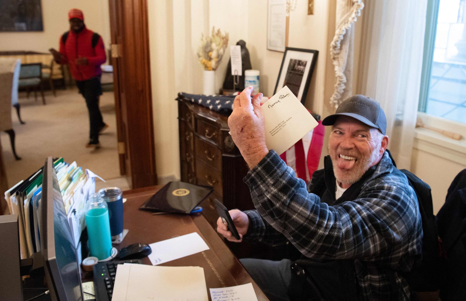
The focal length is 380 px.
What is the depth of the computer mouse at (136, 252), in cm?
120.2
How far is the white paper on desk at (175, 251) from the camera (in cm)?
126.5
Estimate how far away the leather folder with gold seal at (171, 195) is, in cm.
157.9
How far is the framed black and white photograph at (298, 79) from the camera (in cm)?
241.2
